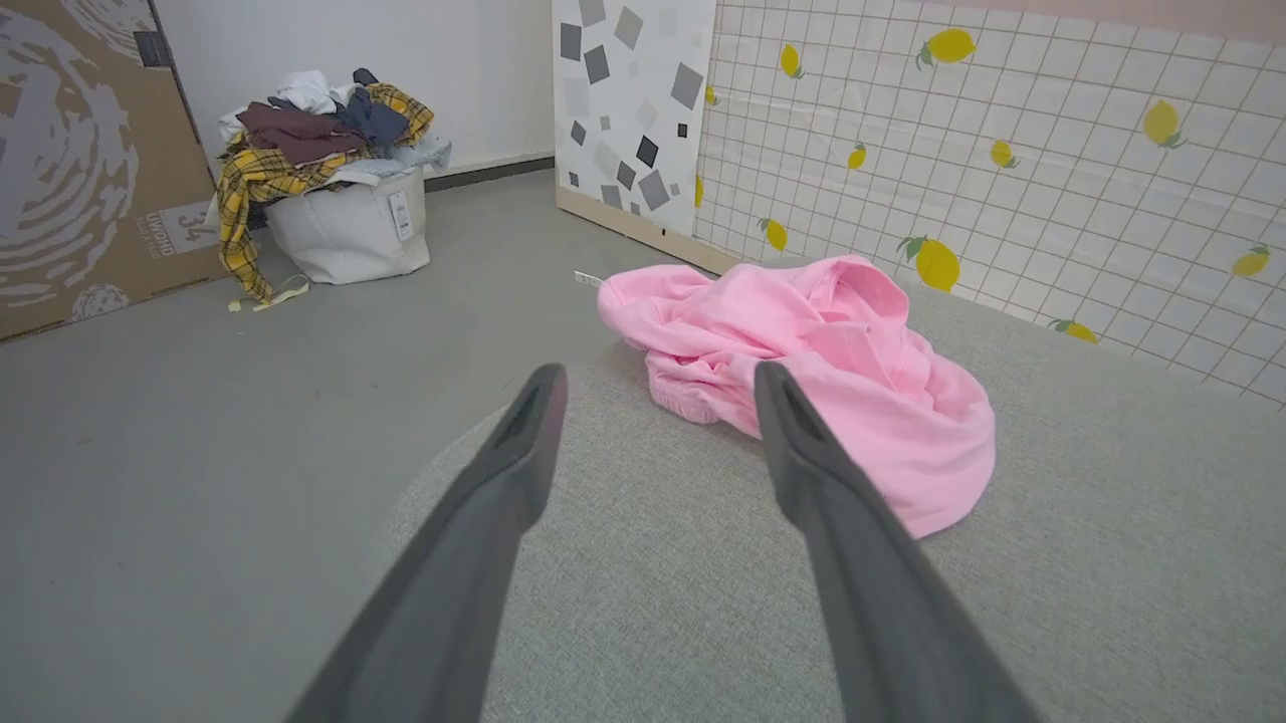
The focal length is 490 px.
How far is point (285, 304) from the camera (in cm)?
113.3
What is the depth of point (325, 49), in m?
1.320
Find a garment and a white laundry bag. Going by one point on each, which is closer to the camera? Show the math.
Garment: at (815, 352), depth: about 27.9 cm
White laundry bag: at (346, 226), depth: about 108.3 cm
Compare the depths: 27.9 < 108.3
Closer to the camera: garment
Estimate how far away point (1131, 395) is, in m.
0.339
